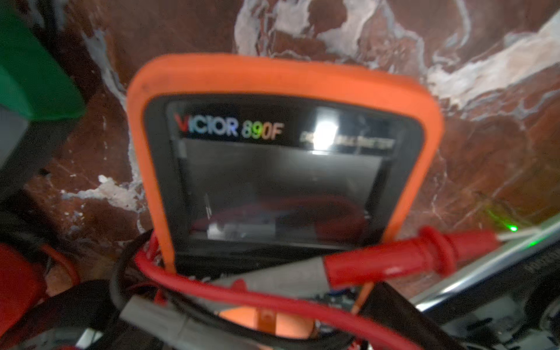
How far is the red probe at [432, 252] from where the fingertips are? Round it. roughly 3 in
